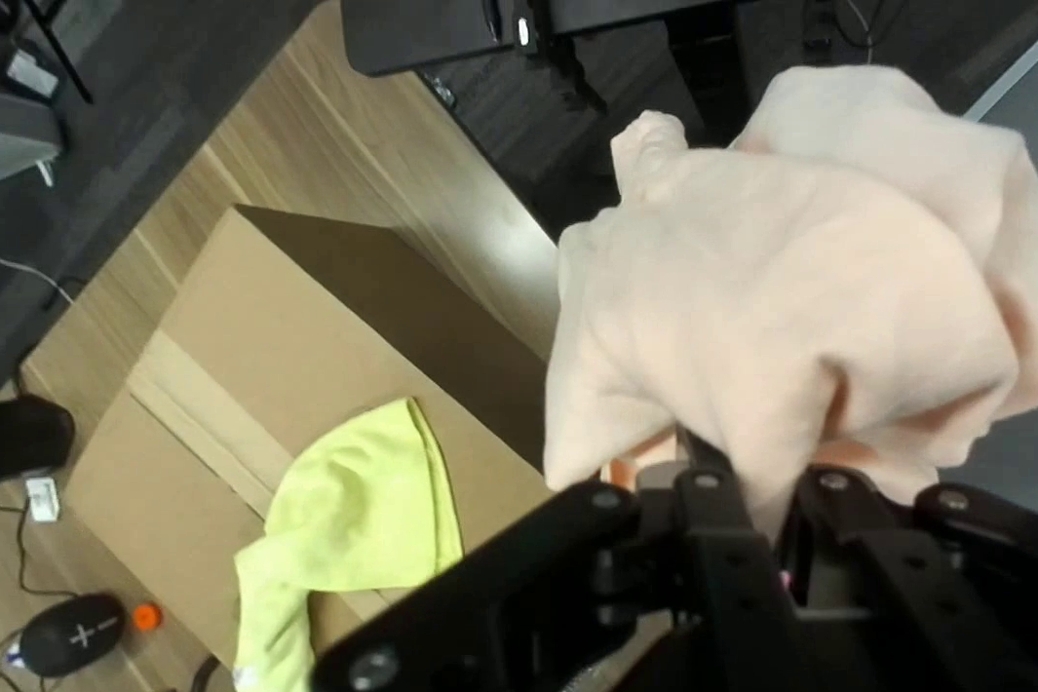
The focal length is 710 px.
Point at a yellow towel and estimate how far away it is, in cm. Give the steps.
Position in the image: (361, 524)
Endpoints: (238, 641), (439, 450)
Size in pixels = sqrt((439 - 238)^2 + (641 - 450)^2) = 277 px
Real size ≈ 25.2 cm
Distance from the camera = focal length * real size / size in pixels = 710 * 25.2 / 277 = 64.6 cm
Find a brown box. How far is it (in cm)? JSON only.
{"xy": [318, 327], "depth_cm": 62.2}
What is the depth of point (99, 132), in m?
2.010
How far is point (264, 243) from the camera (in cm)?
62.8
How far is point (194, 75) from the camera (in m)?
1.900
